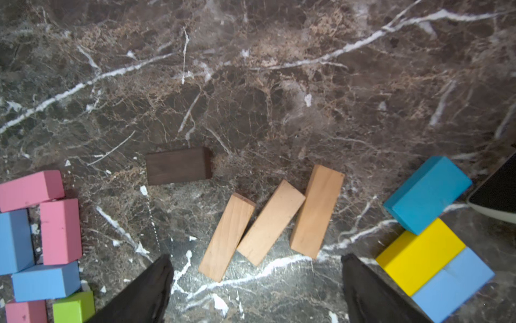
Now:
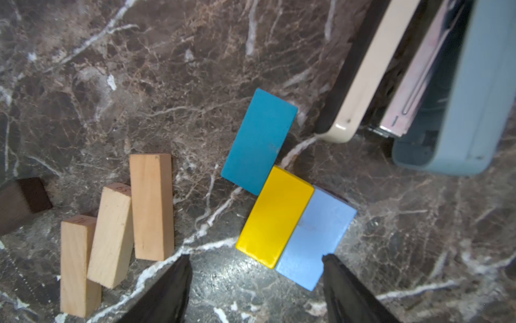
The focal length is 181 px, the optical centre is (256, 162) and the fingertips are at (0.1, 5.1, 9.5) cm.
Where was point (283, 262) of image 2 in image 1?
[420, 293]
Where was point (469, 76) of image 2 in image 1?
out of view
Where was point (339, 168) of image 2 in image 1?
[475, 235]
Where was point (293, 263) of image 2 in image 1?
[429, 297]
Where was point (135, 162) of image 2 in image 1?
[322, 172]
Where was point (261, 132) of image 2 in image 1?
[438, 189]
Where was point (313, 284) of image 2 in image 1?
[440, 319]
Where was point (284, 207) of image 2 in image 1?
[437, 251]
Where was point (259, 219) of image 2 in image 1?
[413, 253]
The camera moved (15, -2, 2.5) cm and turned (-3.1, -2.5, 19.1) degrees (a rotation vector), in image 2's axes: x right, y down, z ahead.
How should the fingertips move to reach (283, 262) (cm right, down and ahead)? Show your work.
Match in image 1: (420, 293)
Lens distortion: small
Corrected for the turn = (420, 293) rotated by (3.1, 2.5, -19.1) degrees = (463, 222)
Parallax in x = 463 − 283 = 180 px
Pixels from centre = 463 − 256 = 207 px
Depth = (focal length × move right − pixels from centre × move ahead) / parallax = (181 × 15 − 207 × 2.5) / 180 = (2715 − 517.5) / 180 = 2197.5 / 180 = 12.2 cm
Right of the camera ≈ 1.8 cm
Down from the camera ≈ 6.3 cm
From the fingertips = (right, down, depth) − fingertips = (1.8, 6.3, 12.2) − (0.1, 5.1, 9.5) = (1.7, 1.2, 2.7) cm
If I closed now, would that point be between the fingertips? no
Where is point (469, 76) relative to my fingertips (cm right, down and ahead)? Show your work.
Match in image 1: out of view, so can't triangulate
Depth ≈ 8.3 cm
Right of the camera ≈ 9.8 cm
Down from the camera ≈ -3.7 cm
From the fingertips = (right, down, depth) − fingertips = (9.8, -3.7, 8.3) − (0.1, 5.1, 9.5) = (9.7, -8.8, -1.2) cm
If I closed now, would that point be between the fingertips? no
